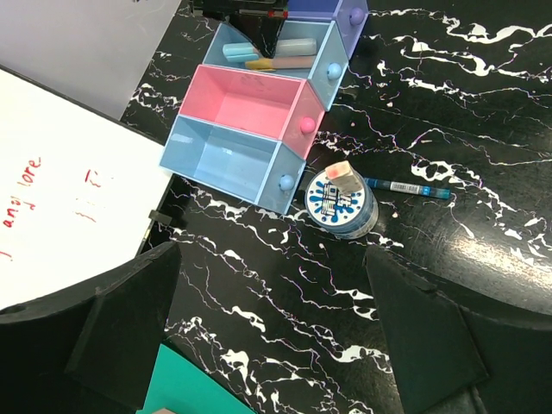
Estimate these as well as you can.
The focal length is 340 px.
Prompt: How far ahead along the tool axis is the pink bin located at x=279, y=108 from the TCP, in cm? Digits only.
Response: 32.5

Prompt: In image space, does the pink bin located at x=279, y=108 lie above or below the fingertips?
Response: Above.

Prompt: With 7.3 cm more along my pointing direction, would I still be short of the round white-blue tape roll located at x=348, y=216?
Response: Yep.

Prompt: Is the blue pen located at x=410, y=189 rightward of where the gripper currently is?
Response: Yep.

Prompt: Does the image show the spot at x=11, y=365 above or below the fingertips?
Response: Below.

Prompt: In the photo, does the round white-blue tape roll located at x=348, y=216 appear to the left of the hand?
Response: Nope.

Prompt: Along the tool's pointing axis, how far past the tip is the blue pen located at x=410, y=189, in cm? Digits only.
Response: 17.2

